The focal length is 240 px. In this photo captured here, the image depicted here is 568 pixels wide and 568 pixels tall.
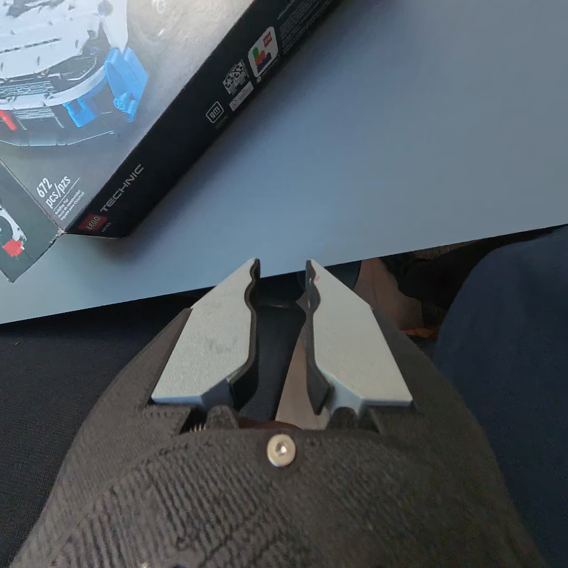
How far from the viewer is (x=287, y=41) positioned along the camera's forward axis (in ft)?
0.708

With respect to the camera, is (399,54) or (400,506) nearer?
(400,506)

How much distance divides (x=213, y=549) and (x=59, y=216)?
0.274 meters

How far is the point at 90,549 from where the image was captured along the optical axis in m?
0.038

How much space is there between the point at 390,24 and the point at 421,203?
0.166m

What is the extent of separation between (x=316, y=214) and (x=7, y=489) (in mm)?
381

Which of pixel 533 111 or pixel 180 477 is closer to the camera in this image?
pixel 180 477

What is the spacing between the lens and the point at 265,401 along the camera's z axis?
0.269m

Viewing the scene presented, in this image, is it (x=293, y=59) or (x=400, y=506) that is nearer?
(x=400, y=506)

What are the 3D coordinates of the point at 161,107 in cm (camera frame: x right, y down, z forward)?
(-9.7, -14.0, 18.9)

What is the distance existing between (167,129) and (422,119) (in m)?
0.233

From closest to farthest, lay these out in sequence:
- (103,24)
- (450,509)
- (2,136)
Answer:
(450,509)
(103,24)
(2,136)

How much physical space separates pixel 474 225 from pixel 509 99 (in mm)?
113

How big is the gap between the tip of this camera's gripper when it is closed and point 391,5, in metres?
0.270

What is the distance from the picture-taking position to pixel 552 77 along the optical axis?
0.209m

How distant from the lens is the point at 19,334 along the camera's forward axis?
1.098ft

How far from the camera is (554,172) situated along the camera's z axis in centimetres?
21.7

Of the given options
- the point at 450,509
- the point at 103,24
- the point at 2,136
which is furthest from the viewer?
the point at 2,136

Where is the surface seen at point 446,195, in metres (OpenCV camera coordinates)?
(0.157, -0.086, 0.231)

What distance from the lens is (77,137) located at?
201 millimetres

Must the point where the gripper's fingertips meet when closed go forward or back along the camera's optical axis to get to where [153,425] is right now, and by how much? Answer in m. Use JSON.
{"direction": "back", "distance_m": 0.095}

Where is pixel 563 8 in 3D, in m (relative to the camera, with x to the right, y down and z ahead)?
(0.238, -0.234, 0.203)

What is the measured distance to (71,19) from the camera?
0.630 feet

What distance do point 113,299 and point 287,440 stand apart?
1.051 ft

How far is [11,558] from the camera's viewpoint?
18.9 cm

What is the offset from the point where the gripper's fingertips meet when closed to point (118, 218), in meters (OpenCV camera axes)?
(-0.170, -0.053, 0.092)

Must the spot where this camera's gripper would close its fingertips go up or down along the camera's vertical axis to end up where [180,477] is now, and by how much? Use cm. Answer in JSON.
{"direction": "down", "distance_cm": 5.2}
